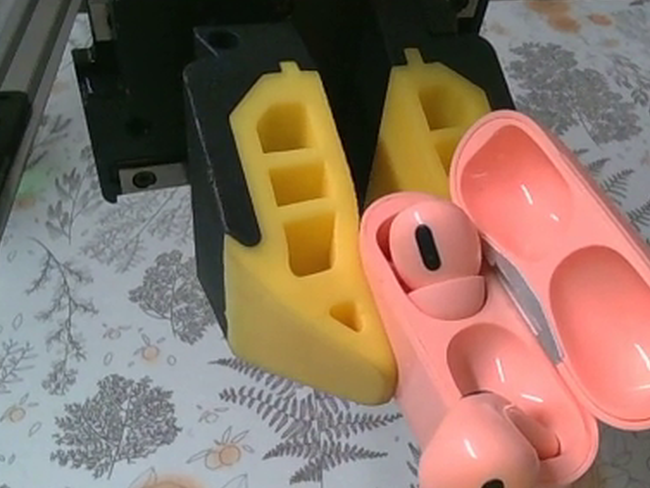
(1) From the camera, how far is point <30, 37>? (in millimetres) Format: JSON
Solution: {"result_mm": 639}
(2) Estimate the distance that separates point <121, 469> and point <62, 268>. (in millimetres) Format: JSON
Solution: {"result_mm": 151}
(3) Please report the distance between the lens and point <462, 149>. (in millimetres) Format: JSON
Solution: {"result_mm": 114}
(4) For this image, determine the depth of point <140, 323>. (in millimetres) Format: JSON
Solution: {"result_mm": 397}
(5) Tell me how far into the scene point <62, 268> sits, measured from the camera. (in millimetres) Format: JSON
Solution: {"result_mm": 432}
